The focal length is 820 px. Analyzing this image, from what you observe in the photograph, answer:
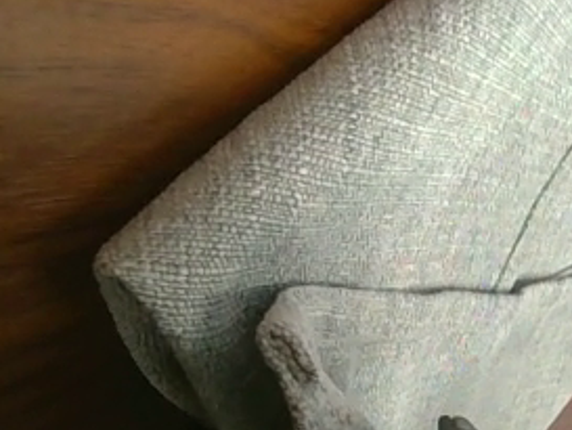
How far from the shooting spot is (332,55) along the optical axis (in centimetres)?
13.1

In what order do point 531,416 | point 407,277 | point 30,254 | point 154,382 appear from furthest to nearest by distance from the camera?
1. point 531,416
2. point 407,277
3. point 154,382
4. point 30,254

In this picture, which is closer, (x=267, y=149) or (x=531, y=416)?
(x=267, y=149)

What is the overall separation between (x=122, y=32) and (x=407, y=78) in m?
0.057

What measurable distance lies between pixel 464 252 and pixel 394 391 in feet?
0.122

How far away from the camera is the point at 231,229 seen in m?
0.121

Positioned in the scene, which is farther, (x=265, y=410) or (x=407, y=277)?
(x=407, y=277)

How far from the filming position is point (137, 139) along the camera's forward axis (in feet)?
0.357

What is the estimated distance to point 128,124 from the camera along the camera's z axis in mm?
106

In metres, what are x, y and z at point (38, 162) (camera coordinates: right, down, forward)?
(-0.028, -0.006, 0.099)

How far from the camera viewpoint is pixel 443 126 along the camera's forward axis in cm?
15.8

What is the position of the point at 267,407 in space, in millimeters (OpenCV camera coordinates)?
(-3, 33, 139)

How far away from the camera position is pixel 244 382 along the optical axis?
0.436 ft

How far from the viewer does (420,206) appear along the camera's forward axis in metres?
0.166

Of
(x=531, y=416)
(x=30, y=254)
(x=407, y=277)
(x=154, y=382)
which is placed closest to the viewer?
(x=30, y=254)

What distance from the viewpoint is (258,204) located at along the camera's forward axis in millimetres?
124

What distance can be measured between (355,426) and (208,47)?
0.067 meters

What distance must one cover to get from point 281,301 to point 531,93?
0.084 metres

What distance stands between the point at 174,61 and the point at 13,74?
2.2 cm

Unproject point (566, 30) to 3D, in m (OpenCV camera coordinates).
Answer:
(0.063, -0.041, 0.182)

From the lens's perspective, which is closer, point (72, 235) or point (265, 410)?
point (72, 235)

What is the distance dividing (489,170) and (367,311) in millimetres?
46

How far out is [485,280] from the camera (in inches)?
8.41
